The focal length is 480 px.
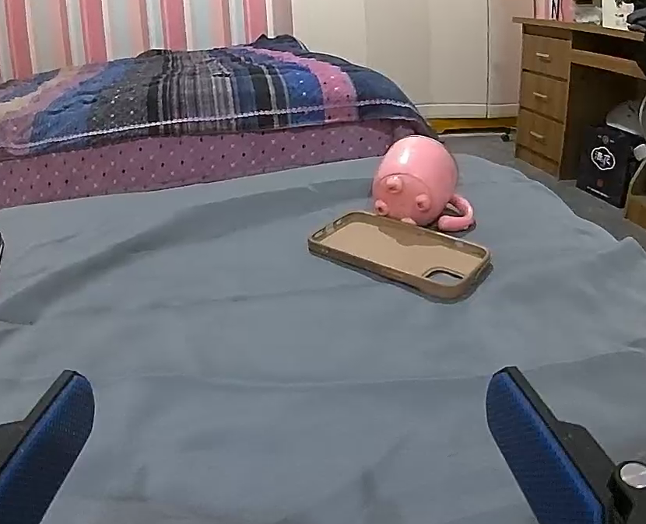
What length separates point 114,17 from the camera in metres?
2.52

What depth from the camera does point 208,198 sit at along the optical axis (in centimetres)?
47.8

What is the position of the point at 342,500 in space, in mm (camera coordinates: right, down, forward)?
(11, 110, 202)

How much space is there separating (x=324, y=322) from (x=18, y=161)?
3.474ft

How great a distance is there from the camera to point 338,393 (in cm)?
26.4

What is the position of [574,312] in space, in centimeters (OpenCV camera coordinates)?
(18.4, 3.8, 31.8)

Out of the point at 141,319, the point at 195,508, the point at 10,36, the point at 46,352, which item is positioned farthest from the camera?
the point at 10,36

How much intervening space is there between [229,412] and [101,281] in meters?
0.18

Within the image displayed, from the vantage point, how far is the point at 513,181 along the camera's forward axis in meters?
0.54

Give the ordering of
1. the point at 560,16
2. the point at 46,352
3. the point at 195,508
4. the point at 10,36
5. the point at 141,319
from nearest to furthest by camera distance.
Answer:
1. the point at 195,508
2. the point at 46,352
3. the point at 141,319
4. the point at 560,16
5. the point at 10,36

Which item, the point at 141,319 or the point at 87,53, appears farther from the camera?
the point at 87,53

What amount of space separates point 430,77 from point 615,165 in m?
1.25

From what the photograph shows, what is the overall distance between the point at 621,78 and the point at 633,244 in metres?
1.97

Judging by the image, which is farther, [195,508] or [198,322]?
[198,322]

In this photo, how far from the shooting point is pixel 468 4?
2.44 m

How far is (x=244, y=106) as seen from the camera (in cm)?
111.9

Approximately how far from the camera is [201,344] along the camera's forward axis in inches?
11.90

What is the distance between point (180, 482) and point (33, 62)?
3.19 m

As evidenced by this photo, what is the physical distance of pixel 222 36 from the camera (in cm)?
276.0

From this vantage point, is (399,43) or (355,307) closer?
(355,307)

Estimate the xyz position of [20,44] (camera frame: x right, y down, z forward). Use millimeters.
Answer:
(-1914, -1383, 2396)

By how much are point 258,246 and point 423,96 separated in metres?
2.50

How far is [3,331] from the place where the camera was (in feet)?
0.97
